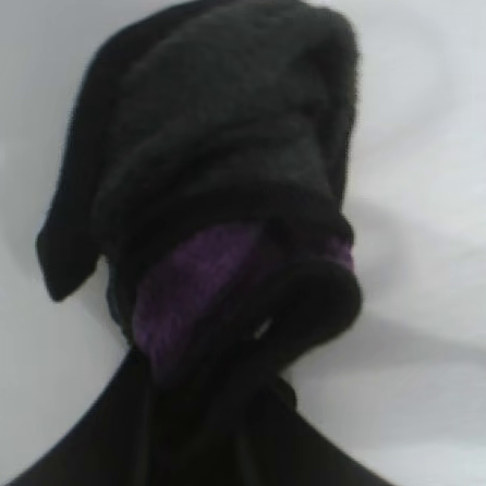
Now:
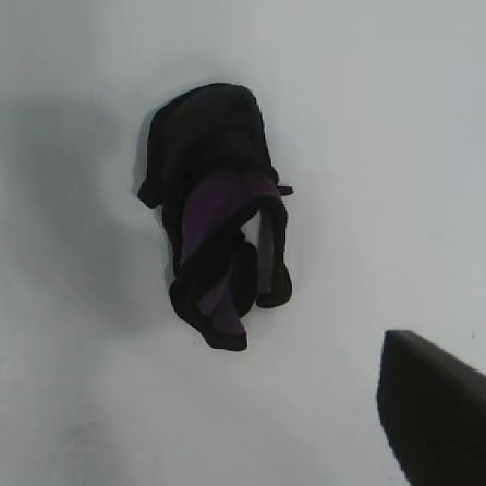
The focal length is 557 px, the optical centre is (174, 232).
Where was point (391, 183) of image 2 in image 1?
out of view
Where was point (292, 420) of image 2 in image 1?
out of view
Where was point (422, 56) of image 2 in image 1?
out of view
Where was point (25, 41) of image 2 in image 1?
out of view
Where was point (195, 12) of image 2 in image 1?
out of view
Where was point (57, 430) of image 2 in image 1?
out of view
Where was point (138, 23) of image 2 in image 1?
out of view
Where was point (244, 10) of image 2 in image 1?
out of view
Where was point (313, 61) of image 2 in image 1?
out of view
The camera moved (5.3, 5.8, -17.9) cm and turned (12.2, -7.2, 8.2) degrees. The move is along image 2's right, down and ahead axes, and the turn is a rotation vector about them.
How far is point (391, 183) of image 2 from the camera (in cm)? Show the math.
Match in image 1: out of view, so can't triangulate
Estimated depth ≈ 29.0 cm
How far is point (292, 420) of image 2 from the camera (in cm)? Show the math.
Match in image 1: out of view, so can't triangulate
Estimated depth ≈ 30.0 cm
